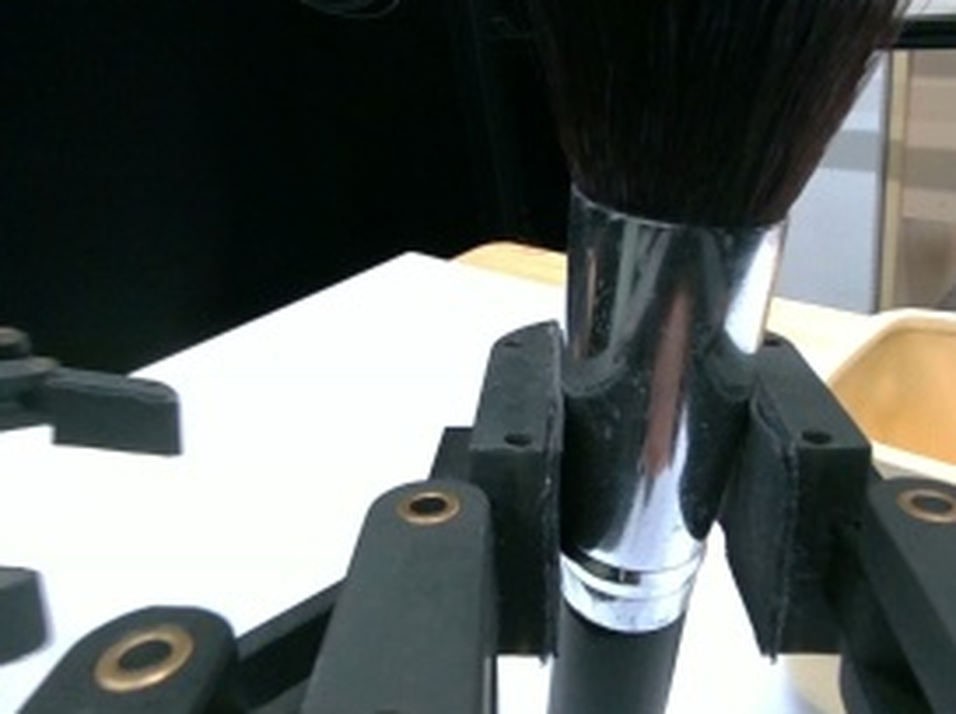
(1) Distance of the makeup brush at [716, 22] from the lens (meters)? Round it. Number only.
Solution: 0.06
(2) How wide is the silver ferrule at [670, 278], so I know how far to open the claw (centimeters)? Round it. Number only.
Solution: 2
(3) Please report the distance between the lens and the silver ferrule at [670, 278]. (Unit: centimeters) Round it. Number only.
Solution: 7
